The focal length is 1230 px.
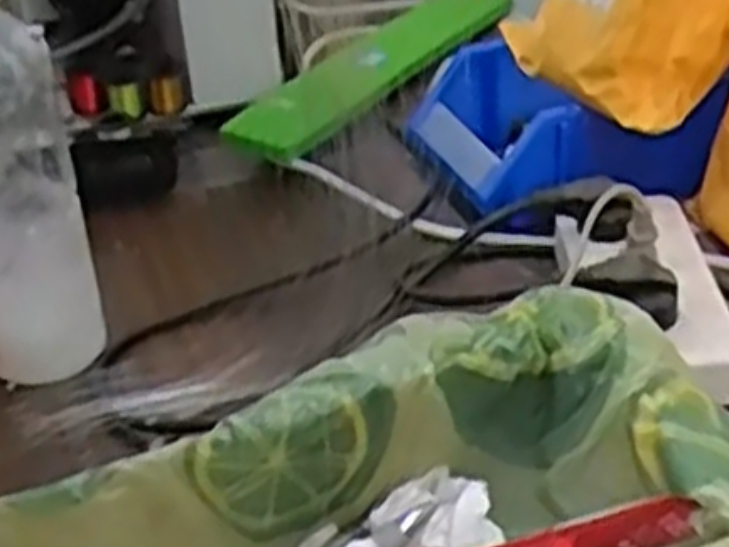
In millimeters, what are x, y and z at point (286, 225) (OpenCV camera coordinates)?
(-48, -30, 760)

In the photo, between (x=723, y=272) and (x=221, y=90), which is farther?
(x=221, y=90)

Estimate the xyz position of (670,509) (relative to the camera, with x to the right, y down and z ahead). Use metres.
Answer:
(0.093, 0.071, 0.368)

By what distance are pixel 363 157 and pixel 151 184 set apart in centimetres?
14.2

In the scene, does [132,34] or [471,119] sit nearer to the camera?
[471,119]

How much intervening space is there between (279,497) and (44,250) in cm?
23.2

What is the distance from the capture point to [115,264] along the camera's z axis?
70.7 cm

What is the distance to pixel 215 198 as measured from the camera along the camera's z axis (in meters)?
0.792

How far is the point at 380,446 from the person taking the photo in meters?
0.451

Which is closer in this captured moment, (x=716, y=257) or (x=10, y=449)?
(x=10, y=449)

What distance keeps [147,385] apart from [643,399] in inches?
11.11

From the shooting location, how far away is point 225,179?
829 millimetres

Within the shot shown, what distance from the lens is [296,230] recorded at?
752 millimetres

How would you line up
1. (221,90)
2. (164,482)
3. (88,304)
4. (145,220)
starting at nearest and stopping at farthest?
(164,482), (88,304), (145,220), (221,90)

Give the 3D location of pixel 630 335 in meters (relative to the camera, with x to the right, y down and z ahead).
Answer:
(0.095, 0.022, 0.438)

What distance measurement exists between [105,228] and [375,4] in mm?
420

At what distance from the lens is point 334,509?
460mm

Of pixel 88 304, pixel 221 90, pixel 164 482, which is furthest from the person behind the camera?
pixel 221 90

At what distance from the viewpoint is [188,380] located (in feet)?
2.021

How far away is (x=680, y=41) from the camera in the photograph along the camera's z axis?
26.27 inches

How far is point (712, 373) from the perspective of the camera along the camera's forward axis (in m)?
0.570

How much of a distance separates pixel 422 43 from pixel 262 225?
25.3 centimetres

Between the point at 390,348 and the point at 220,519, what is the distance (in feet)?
0.291
